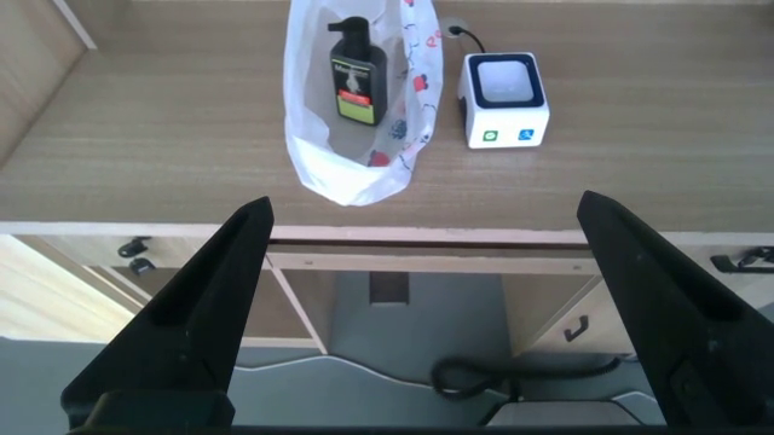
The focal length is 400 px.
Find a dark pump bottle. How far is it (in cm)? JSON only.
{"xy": [358, 59], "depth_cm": 45.2}
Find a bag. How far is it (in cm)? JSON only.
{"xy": [367, 174], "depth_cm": 38.5}
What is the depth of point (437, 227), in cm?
44.5
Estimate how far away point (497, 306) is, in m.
1.142
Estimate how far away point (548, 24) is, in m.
0.660
